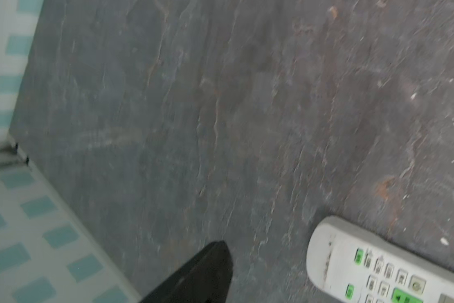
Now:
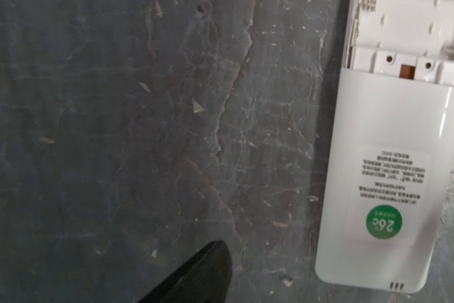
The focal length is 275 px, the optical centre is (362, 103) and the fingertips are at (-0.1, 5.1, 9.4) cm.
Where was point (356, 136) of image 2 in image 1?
out of view
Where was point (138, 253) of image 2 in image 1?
[403, 92]
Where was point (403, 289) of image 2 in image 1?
out of view
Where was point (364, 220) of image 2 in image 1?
out of view
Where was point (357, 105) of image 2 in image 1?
out of view
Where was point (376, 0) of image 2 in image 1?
out of view
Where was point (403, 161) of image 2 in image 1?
out of view
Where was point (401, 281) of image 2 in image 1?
out of view
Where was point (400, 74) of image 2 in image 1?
out of view
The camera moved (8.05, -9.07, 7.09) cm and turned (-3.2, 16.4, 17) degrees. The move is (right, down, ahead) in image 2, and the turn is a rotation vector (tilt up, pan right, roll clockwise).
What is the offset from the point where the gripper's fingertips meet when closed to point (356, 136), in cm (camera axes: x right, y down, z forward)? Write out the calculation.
In image 1: out of view, so can't triangulate
Depth ≈ 11.3 cm
Right of the camera = (x - centre x) · depth / focal length = (356 - 362) · 11.3 / 275 = -0.2 cm
Down from the camera = (y - centre y) · depth / focal length = (136 - 103) · 11.3 / 275 = 1.4 cm
Offset = (right, down, depth) - fingertips = (-0.2, 1.4, 11.3) - (-0.1, 5.1, 9.4) = (-0.1, -3.7, 1.9) cm
Between the fingers? no
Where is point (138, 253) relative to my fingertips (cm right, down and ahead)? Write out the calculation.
In image 1: (403, 92)
Lens distortion: small
Corrected for the turn = (403, 92) rotated by (3.2, -16.4, -17) degrees = (318, 77)
Parallax in x = 318 - 138 = 180 px
Pixels from centre = 318 - 362 = -44 px
Depth = (focal length · move right - pixels from centre · move ahead) / parallax = (275 · 8.05 - (-44) · 7.09) / 180 = (2213.75 - (-311.96)) / 180 = 2525.71 / 180 = 14.0 cm
Right of the camera ≈ -11.5 cm
Down from the camera ≈ 7.2 cm
Offset = (right, down, depth) - fingertips = (-11.5, 7.2, 14.0) - (-0.1, 5.1, 9.4) = (-11.4, 2.1, 4.6) cm
Between the fingers? no
